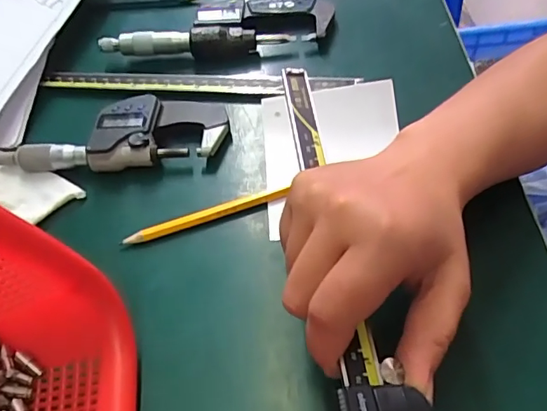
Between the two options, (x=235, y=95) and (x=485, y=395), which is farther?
(x=235, y=95)

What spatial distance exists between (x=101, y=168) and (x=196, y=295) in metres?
0.114

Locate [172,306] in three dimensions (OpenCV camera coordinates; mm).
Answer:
(-60, 60, 288)

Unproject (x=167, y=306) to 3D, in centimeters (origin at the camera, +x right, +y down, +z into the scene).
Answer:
(-6.3, 6.0, 28.8)

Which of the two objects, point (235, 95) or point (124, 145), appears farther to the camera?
point (235, 95)

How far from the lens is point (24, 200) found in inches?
12.98

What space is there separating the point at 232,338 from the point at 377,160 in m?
0.125

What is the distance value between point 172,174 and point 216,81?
81 mm

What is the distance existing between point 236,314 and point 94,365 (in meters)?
0.080

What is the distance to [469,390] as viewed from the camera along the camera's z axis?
253mm

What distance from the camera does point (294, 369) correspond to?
10.16 inches

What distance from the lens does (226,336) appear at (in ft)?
0.906

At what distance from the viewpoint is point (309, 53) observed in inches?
15.54

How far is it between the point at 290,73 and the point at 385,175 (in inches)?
4.76

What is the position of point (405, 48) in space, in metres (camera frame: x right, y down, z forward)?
(0.098, -0.116, 0.382)

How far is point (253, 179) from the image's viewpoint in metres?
0.333

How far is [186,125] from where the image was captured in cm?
34.9

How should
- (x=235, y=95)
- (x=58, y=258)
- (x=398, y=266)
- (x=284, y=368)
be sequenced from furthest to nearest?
(x=235, y=95)
(x=284, y=368)
(x=58, y=258)
(x=398, y=266)

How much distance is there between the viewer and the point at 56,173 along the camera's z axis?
0.341m

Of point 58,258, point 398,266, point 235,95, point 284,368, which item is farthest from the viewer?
point 235,95

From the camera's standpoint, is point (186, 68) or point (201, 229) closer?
point (201, 229)

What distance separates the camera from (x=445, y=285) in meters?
0.209

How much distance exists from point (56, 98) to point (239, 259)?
0.208 m
